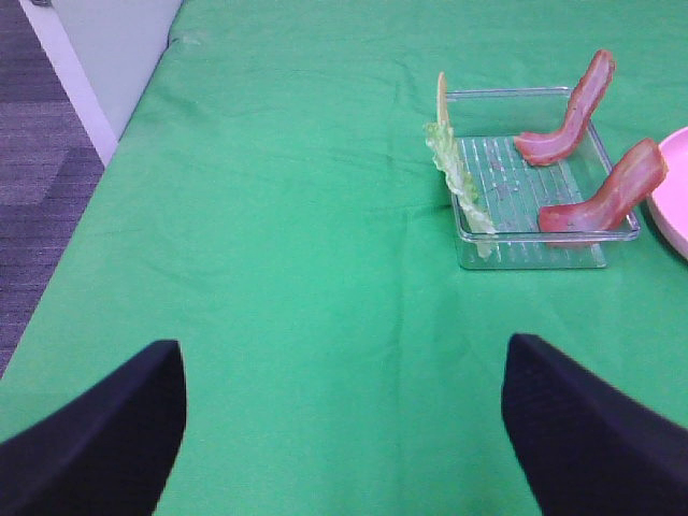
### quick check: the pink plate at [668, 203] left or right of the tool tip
Right, I think.

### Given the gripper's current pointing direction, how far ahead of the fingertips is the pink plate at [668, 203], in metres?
About 0.331 metres along the axis.

